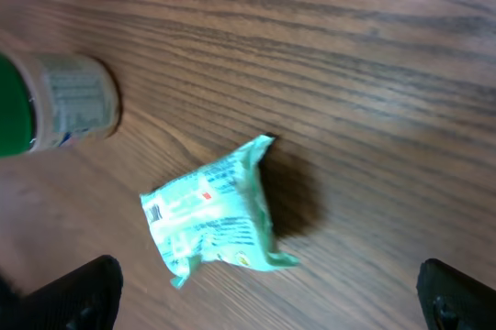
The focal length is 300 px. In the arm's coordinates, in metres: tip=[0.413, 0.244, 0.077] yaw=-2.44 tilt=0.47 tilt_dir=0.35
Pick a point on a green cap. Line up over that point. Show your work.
Green cap: at (8, 113)
Spot straight below the gripper: (340, 191)
Gap right in the picture ≈ -0.176 m
Gap up in the picture ≈ 0.040 m
Picture right, in the arm's axes = (cos(yaw), sin(yaw)) = (cos(-2.44), sin(-2.44)) = (-0.764, -0.645)
Picture up, in the arm's axes = (-sin(yaw), cos(yaw)) = (0.645, -0.764)
Move = gap right · picture right + gap up · picture up = -0.176 · (-0.764, -0.645) + 0.040 · (0.645, -0.764) = (0.160, 0.083) m
New position = tip + move = (0.413, 0.244) + (0.160, 0.083) = (0.573, 0.327) m
Length of the move = √(0.160² + 0.083²) = 0.180 m
Lined up to begin with (within 0.02 m)? 0.180 ≥ 0.02, so no
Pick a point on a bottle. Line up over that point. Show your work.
Bottle: at (51, 95)
Spot straight below the gripper: (340, 191)
Gap right in the picture ≈ -0.174 m
Gap up in the picture ≈ 0.049 m
Picture right, in the arm's axes = (cos(yaw), sin(yaw)) = (cos(-2.44), sin(-2.44)) = (-0.764, -0.645)
Picture up, in the arm's axes = (-sin(yaw), cos(yaw)) = (0.645, -0.764)
Move = gap right · picture right + gap up · picture up = -0.174 · (-0.764, -0.645) + 0.049 · (0.645, -0.764) = (0.165, 0.075) m
New position = tip + move = (0.413, 0.244) + (0.165, 0.075) = (0.578, 0.319) m
Length of the move = √(0.165² + 0.075²) = 0.181 m
Lined up to begin with (within 0.02 m)? 0.181 ≥ 0.02, so no
